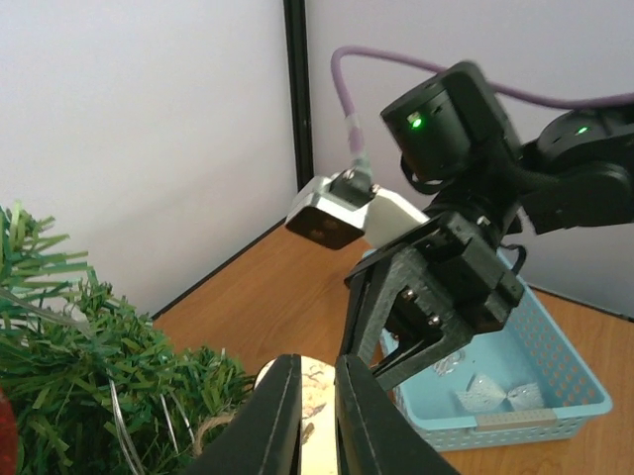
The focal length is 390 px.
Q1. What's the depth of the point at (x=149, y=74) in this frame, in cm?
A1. roughly 53.3 cm

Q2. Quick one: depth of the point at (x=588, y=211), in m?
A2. roughly 0.225 m

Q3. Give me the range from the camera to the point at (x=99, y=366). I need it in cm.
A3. roughly 12.9 cm

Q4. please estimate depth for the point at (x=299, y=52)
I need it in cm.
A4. roughly 74.1 cm

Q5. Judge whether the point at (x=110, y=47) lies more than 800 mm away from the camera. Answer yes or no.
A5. no

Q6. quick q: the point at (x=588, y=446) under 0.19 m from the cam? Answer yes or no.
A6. no

